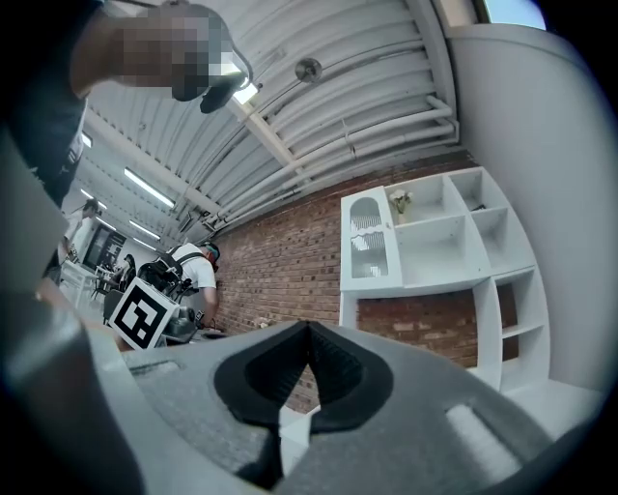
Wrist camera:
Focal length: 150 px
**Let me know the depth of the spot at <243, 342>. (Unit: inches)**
Maybe 2.7 in.

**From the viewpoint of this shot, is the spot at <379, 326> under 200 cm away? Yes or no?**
yes

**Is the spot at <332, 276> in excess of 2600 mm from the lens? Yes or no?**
no

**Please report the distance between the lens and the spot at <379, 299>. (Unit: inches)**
Its depth is about 35.2 in.

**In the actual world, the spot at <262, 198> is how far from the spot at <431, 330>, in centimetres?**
About 233.3 cm apart.

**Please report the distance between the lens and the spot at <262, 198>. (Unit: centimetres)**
I'd estimate 205.4 cm.

